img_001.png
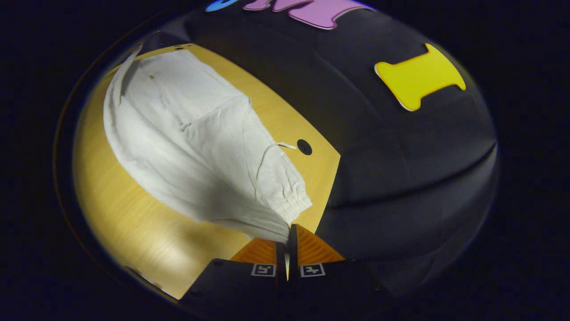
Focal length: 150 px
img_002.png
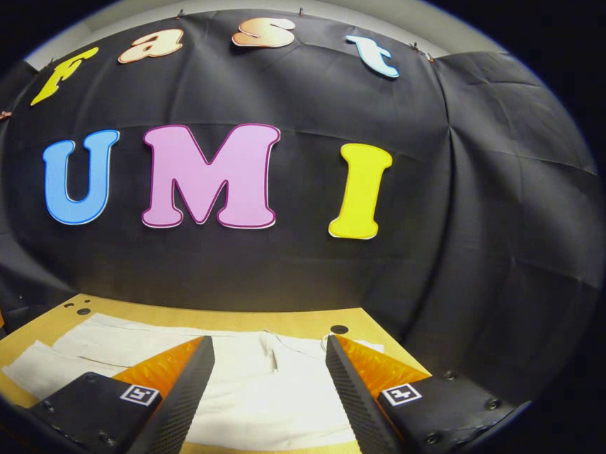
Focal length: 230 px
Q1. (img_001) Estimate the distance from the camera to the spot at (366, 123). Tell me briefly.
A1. Its depth is about 13.0in.

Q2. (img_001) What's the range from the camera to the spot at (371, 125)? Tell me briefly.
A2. Approximately 12.7in.

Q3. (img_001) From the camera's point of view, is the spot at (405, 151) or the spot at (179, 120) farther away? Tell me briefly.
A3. The farther one is the spot at (405, 151).

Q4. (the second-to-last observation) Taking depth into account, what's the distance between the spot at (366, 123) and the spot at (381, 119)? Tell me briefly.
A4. It comes to 1.9in.

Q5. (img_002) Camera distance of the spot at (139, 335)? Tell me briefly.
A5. About 15.2in from the camera.

